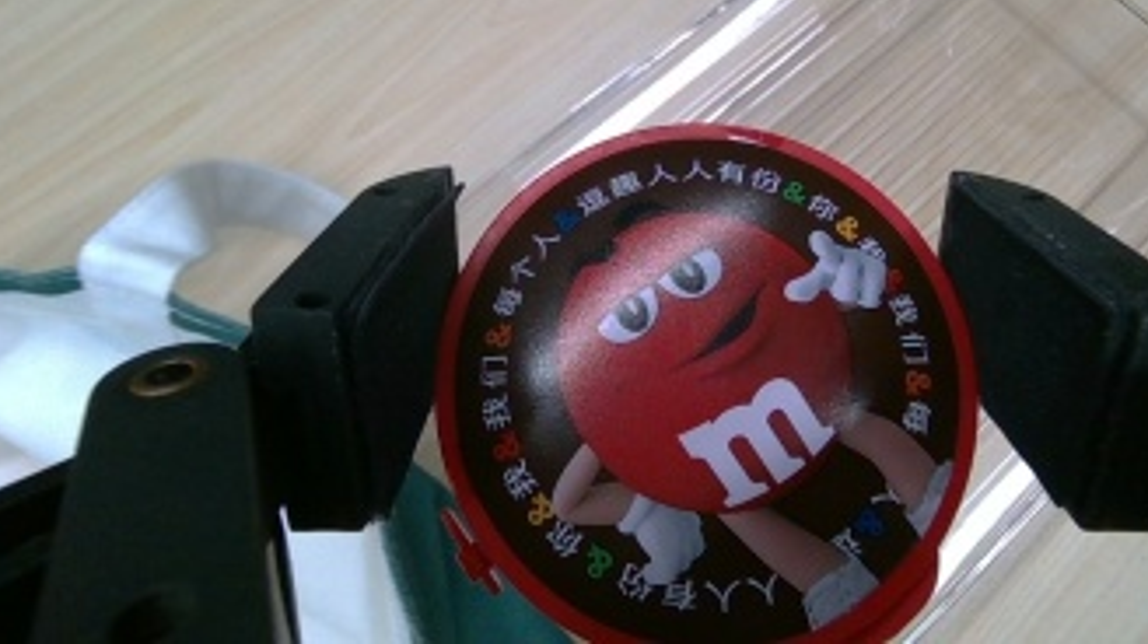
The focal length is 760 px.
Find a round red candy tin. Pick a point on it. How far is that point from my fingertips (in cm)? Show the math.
Where the fingertips would meet: pixel (719, 238), depth ≈ 11.2 cm
Round red candy tin: pixel (708, 372), depth ≈ 7.5 cm
Forward = object depth - fingertip depth = 7.5 - 11.2 = -3.7 cm
Right of the fingertips ≈ -0.4 cm
Down from the fingertips ≈ 1.3 cm
Straight-line distance = √(forward² + right² + down²) = √((-3.7)² + (-0.4)² + 1.3²) = 3.9 cm
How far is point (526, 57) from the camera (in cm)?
31.1
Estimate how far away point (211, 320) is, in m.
0.189
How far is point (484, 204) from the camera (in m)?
0.292
